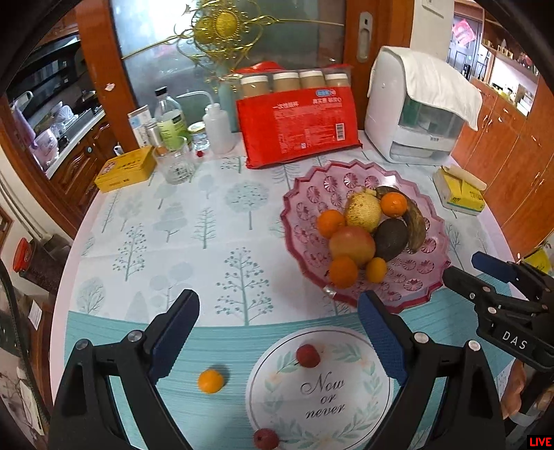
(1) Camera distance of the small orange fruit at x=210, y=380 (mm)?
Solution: 211 mm.
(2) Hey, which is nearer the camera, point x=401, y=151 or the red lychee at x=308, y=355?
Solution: The red lychee at x=308, y=355.
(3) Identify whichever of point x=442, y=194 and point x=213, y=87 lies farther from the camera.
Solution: Point x=213, y=87.
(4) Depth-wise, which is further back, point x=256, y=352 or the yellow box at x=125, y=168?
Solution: The yellow box at x=125, y=168.
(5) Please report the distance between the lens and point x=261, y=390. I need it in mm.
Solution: 226 mm.
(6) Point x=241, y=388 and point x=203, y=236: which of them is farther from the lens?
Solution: Point x=203, y=236.
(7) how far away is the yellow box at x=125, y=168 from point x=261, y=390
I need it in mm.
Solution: 571 mm.
